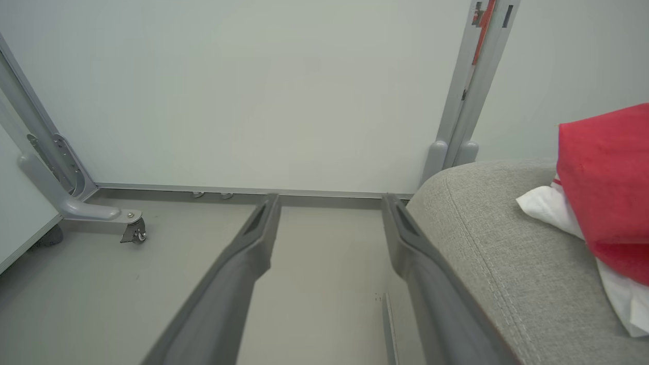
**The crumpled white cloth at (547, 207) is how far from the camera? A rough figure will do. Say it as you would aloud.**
two hundred eleven millimetres

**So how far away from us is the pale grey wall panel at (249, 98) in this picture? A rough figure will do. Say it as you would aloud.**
five hundred seventy-eight millimetres

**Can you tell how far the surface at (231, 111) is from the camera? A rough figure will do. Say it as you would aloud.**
five hundred ninety-eight millimetres

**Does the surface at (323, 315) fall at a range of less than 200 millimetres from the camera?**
no

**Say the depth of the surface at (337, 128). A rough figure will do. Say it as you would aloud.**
six hundred millimetres

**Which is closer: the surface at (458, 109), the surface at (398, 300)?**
the surface at (398, 300)

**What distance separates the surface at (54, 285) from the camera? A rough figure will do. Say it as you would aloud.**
five hundred sixty-six millimetres

